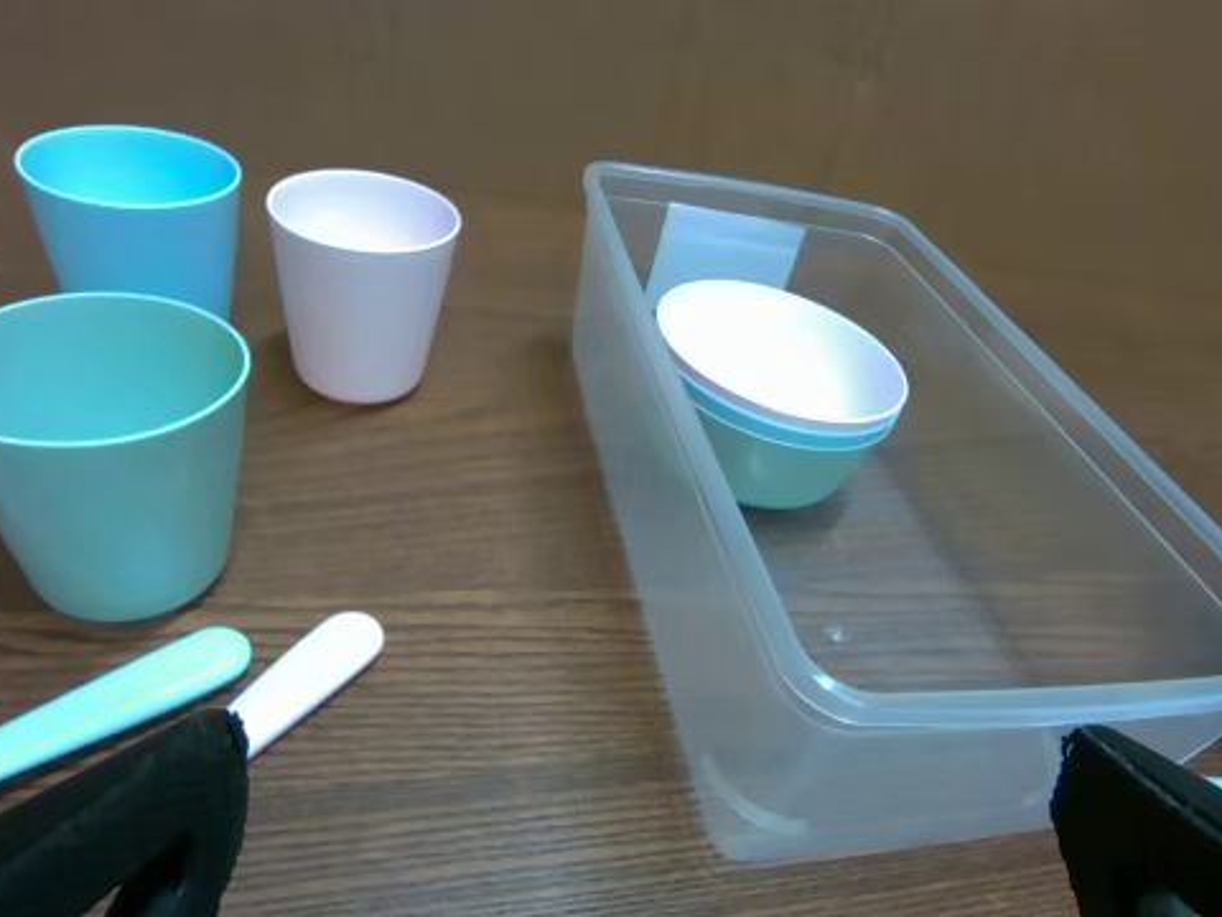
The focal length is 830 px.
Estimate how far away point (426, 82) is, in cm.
54.2
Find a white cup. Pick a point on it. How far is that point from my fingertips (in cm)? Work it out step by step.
Where the fingertips would meet: pixel (649, 754), depth ~ 9.5 cm
White cup: pixel (362, 225), depth ~ 37.1 cm
Forward = object depth - fingertip depth = 37.1 - 9.5 = 27.6 cm
Right of the fingertips ~ -13.2 cm
Down from the fingertips ~ -14.0 cm
Total distance = sqrt(forward**2 + right**2 + down**2) = sqrt(27.6**2 + (-13.2)**2 + (-14.0)**2) = 33.6 cm
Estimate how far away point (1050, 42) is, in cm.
62.7
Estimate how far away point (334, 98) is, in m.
0.534
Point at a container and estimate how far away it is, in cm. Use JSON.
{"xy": [1006, 597], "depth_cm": 36.2}
